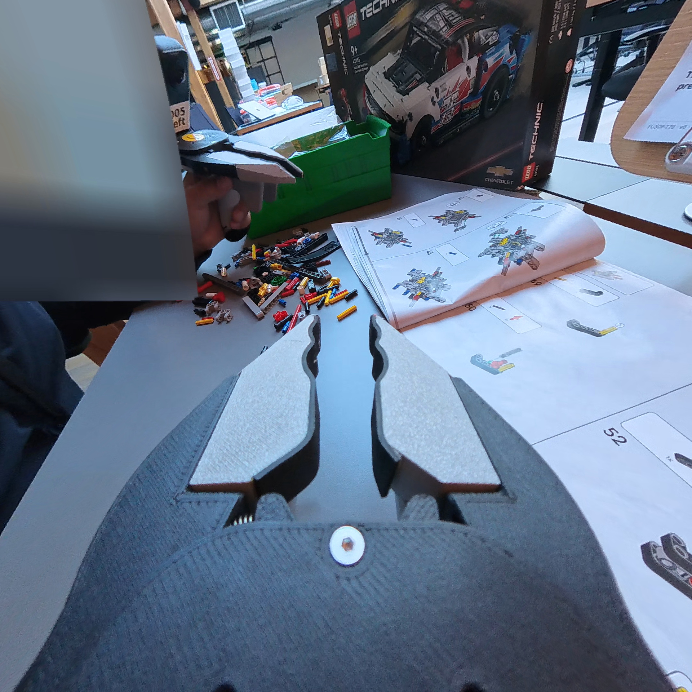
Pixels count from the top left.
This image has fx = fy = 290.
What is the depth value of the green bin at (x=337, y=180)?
0.473 m

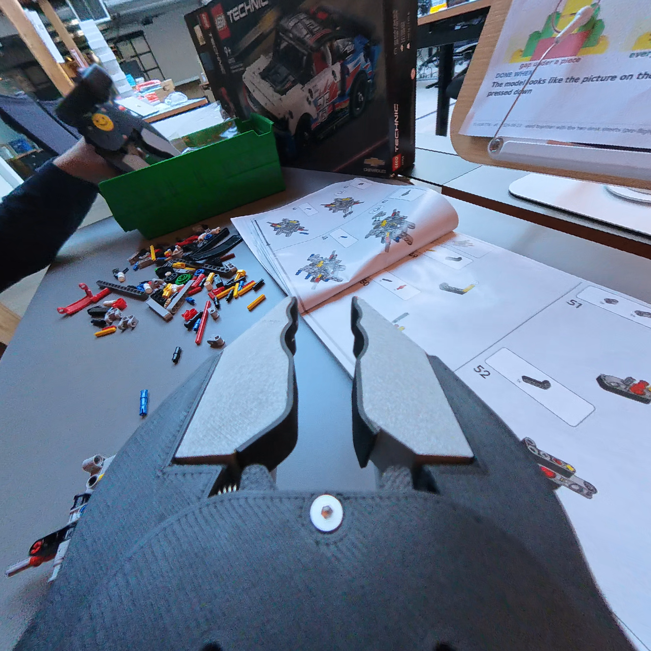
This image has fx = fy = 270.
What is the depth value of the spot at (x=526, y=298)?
0.213 m

